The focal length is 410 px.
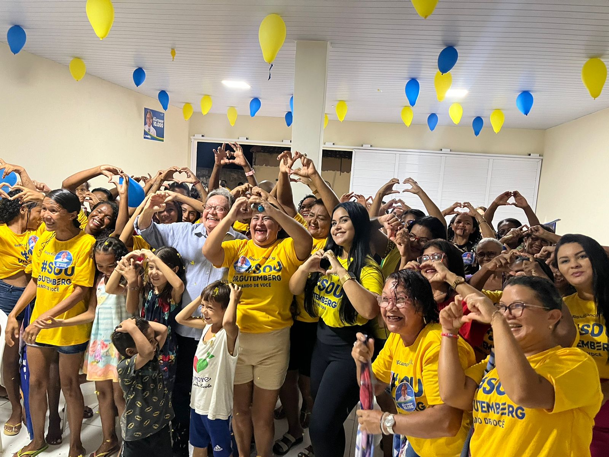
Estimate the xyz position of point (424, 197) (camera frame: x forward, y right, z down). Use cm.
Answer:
(363, 108, -28)

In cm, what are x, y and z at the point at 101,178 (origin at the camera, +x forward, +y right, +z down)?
(646, -323, -80)

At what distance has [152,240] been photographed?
2.35 m

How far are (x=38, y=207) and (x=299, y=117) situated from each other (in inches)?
90.6

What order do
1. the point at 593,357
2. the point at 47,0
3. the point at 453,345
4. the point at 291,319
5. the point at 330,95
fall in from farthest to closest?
1. the point at 330,95
2. the point at 47,0
3. the point at 291,319
4. the point at 593,357
5. the point at 453,345

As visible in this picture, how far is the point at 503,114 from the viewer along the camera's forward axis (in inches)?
263

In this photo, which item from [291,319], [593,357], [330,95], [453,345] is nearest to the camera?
[453,345]

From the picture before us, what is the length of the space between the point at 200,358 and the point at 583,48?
14.4ft

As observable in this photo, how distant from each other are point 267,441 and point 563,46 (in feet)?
13.9

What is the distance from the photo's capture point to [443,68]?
3682 mm

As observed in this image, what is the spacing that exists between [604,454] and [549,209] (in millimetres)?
6842

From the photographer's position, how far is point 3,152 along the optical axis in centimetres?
483

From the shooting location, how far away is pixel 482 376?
1.30 metres

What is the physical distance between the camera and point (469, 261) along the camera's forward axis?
8.53 ft

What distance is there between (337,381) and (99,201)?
2106 millimetres

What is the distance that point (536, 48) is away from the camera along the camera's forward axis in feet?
12.8

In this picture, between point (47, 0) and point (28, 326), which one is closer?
point (28, 326)

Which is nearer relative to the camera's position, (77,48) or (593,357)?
(593,357)

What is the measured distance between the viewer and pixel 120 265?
2.02 meters

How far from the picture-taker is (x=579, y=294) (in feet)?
5.78

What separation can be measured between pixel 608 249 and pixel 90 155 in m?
6.49

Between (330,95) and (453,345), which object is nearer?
(453,345)

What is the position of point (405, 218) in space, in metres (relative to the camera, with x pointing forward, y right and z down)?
(3.05, 0.76, -0.08)
